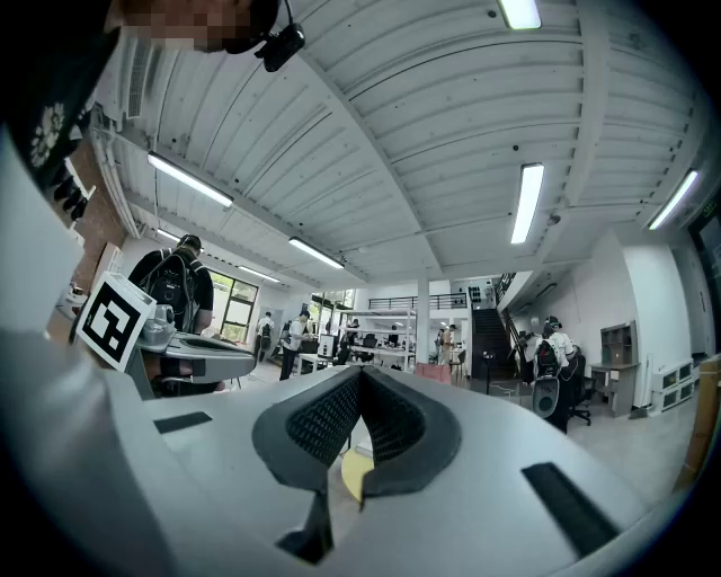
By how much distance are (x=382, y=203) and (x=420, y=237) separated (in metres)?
0.749

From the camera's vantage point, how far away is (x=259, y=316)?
4968 millimetres

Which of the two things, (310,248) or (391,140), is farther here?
(310,248)

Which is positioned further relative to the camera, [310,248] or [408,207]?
[310,248]

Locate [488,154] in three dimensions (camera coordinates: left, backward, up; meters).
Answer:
(-1.235, -1.219, 1.270)

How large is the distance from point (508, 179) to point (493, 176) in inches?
7.61

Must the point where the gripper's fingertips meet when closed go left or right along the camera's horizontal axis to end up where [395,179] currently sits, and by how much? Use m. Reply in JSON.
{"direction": "right", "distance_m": 0.357}

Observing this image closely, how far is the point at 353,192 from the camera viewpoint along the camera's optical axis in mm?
2032

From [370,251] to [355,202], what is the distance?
134.9 centimetres

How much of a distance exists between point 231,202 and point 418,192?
2.353m

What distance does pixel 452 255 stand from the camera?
3122 millimetres

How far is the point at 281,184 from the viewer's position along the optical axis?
6.395 ft

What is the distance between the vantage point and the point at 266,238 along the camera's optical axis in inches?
130.06

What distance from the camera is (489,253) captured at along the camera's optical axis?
2809 millimetres

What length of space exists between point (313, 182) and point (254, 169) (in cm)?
79.4

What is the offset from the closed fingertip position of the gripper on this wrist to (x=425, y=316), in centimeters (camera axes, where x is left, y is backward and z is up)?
(-133.3, -335.7, -61.0)

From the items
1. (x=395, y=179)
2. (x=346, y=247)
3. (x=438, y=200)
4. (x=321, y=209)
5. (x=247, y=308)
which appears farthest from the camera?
(x=247, y=308)

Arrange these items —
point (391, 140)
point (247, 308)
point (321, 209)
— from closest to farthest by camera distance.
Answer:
point (391, 140), point (321, 209), point (247, 308)

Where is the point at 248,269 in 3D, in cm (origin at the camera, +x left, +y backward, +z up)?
(332.6, -450.0, 42.9)

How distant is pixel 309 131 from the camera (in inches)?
50.54

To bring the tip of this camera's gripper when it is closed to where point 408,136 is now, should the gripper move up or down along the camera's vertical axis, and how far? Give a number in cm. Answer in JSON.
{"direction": "up", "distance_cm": 140.9}

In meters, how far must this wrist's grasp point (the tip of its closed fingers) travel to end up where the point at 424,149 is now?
1.942

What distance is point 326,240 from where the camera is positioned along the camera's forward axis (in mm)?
3270

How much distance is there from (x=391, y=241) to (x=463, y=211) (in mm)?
1313

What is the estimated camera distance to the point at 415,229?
2256mm

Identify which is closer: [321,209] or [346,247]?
[321,209]

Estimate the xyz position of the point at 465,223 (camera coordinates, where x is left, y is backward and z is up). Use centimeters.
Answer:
(-147.7, -216.5, 86.8)
